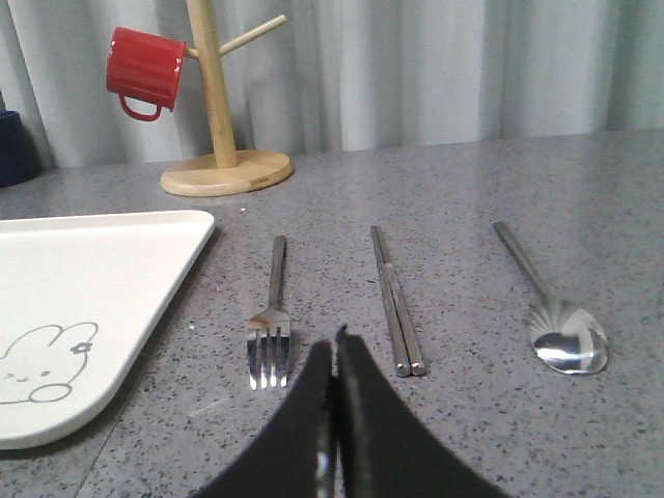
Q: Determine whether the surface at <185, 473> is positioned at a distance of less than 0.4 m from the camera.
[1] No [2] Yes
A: 2
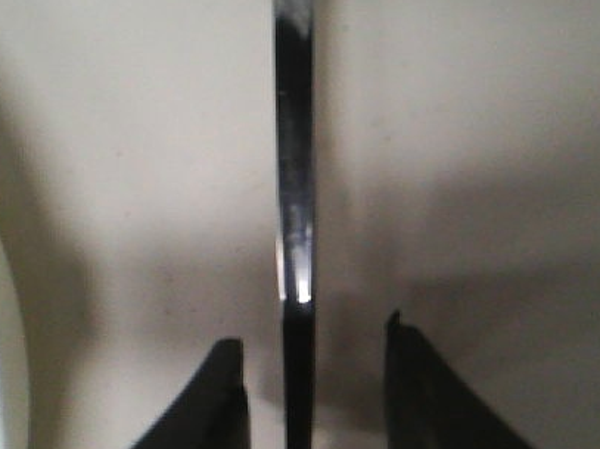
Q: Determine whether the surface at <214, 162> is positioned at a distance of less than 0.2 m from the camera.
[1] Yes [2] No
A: 1
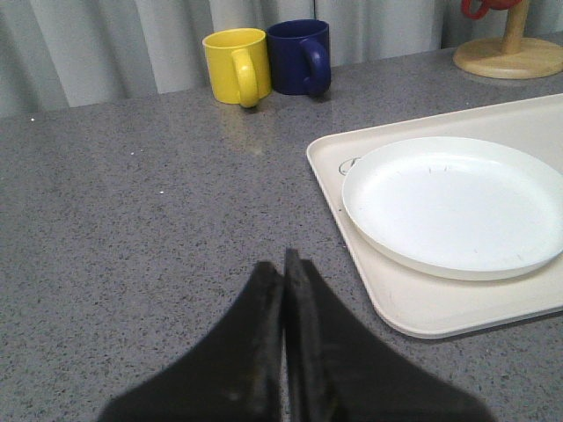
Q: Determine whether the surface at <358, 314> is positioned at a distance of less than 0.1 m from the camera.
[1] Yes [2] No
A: 2
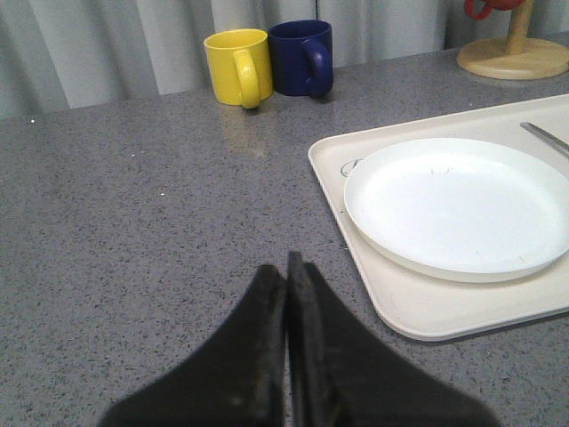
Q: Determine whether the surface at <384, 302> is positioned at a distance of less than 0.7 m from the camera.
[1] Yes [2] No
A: 1
